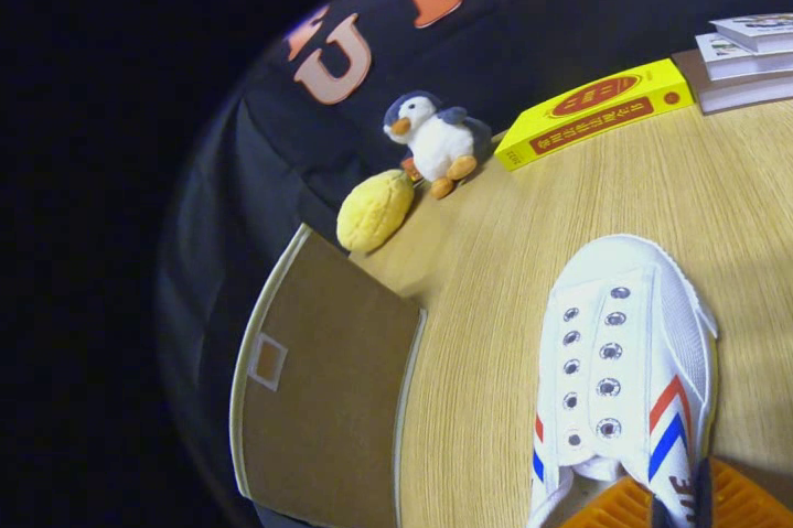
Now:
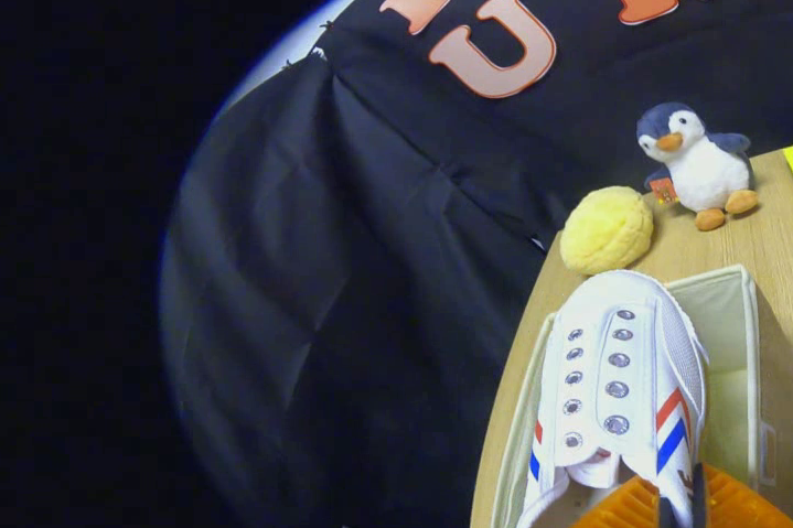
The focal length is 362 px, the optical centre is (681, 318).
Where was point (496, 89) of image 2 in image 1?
[332, 97]
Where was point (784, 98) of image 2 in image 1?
[553, 62]
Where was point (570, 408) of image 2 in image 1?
moved
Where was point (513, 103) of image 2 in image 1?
[345, 105]
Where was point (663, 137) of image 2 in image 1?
[394, 123]
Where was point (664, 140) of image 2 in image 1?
[396, 126]
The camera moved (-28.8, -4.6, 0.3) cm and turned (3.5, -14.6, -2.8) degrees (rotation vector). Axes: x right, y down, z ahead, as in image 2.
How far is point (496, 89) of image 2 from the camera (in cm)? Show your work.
Match in image 1: (332, 97)
Lens distortion: too large to triangulate
Estimated depth ≈ 60.9 cm
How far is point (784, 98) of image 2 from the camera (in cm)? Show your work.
Match in image 1: (553, 62)
Lens distortion: too large to triangulate
Estimated depth ≈ 57.1 cm
